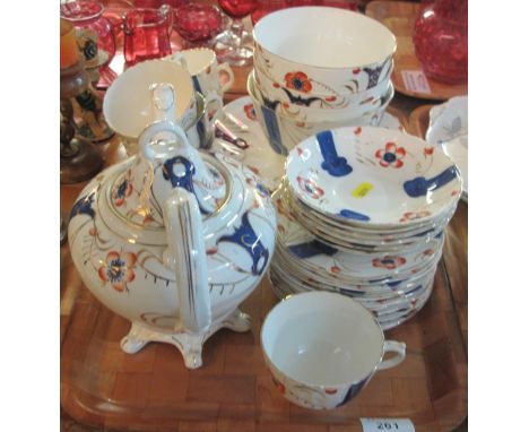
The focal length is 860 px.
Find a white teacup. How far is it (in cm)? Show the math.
Position in the image: (324, 348)
Edge pixels: (261, 342), (404, 357)
Size in pixels = sqrt((404 - 261)**2 + (357 - 342)**2) = 144 px
Physical size ~ 11.2 cm
Distance = focal length * physical size / size in pixels = 860 * 11.2 / 144 = 66.9 cm
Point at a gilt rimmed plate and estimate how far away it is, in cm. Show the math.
Position in the image: (372, 176)
Edge pixels: (286, 165), (460, 188)
Size in pixels = sqrt((460 - 286)**2 + (188 - 165)**2) = 176 px
Physical size ~ 15.2 cm
Distance = focal length * physical size / size in pixels = 860 * 15.2 / 176 = 74.3 cm
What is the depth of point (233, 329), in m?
0.702
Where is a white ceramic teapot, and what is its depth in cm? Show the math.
Position in the image: (172, 238)
Edge pixels: (161, 84), (188, 366)
Size in pixels = sqrt((188 - 161)**2 + (366 - 84)**2) = 283 px
Physical size ~ 20.0 cm
Distance = focal length * physical size / size in pixels = 860 * 20.0 / 283 = 60.8 cm
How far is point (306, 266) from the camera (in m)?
0.693
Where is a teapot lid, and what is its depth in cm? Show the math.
Position in the image: (165, 170)
Edge pixels: (150, 229), (172, 87)
Size in pixels = sqrt((172 - 150)**2 + (229 - 87)**2) = 144 px
Physical size ~ 9.9 cm
Distance = focal length * physical size / size in pixels = 860 * 9.9 / 144 = 59.1 cm
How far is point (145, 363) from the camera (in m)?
0.683
